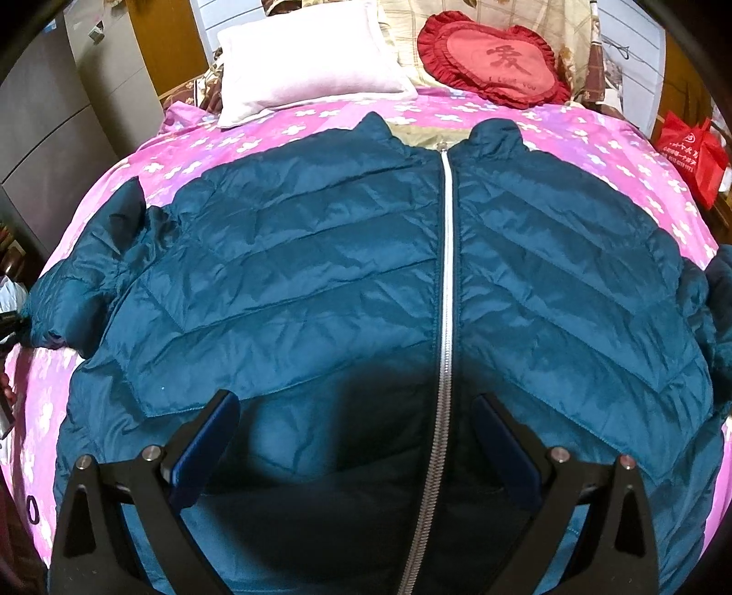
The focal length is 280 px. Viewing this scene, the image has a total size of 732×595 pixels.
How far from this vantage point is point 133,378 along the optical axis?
0.14m

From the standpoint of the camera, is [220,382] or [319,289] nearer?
[220,382]

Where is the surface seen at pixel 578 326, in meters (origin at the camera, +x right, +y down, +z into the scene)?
(0.131, 0.008, 0.125)

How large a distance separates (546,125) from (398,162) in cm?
45.3

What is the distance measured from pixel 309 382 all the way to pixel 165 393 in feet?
0.29

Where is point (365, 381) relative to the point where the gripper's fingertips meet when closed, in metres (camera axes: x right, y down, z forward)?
(0.004, -0.005, -0.003)

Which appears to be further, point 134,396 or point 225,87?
point 225,87

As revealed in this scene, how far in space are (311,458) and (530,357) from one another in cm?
11.5

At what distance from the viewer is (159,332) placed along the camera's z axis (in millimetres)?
154

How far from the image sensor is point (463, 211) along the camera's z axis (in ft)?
0.61

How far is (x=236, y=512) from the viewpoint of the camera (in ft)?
0.30

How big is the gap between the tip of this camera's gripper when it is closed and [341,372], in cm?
1.1

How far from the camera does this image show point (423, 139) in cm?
25.2

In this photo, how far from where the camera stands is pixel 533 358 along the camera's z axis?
0.392 ft

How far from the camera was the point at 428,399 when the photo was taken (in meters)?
0.12

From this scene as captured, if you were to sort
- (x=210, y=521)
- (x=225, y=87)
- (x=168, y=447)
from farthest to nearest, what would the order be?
1. (x=225, y=87)
2. (x=210, y=521)
3. (x=168, y=447)

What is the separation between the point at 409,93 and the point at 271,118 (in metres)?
0.29

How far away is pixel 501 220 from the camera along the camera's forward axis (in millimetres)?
176

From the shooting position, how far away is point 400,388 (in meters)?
0.12

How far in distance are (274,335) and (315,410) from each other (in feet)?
0.16

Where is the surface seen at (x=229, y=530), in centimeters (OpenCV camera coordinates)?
(-5.4, 9.4, 8.5)

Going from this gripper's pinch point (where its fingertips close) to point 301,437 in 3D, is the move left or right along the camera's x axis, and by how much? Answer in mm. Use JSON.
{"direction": "left", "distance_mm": 24}

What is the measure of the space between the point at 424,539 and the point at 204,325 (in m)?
0.16

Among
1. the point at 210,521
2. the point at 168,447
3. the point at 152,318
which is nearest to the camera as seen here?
the point at 168,447

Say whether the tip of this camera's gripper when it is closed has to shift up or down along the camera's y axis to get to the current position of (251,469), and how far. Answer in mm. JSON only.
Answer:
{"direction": "down", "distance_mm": 33}

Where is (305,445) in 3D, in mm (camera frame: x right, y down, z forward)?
(-20, 57, 110)

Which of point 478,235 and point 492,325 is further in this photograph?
point 478,235
